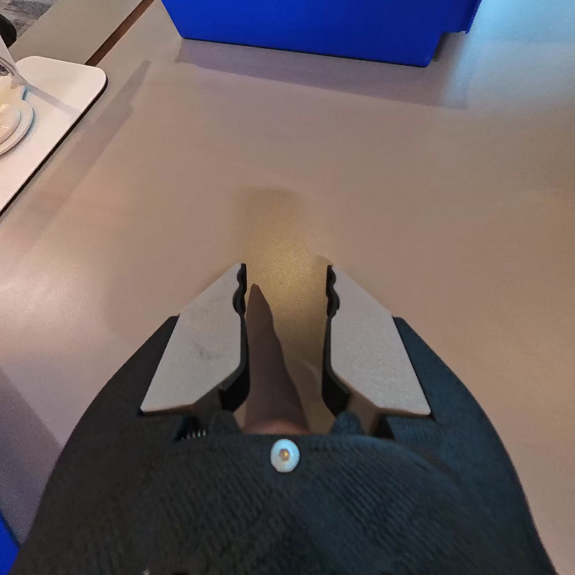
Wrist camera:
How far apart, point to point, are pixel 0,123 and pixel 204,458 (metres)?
Just about 0.411 m.
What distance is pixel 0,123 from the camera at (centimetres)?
Roughly 25.6 cm from the viewpoint.
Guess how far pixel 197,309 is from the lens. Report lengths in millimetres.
Around 95 mm.
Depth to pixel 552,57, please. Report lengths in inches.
Around 7.3 in.
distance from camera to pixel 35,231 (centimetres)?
Maybe 21.6 cm.
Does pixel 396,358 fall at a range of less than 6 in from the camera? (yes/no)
yes
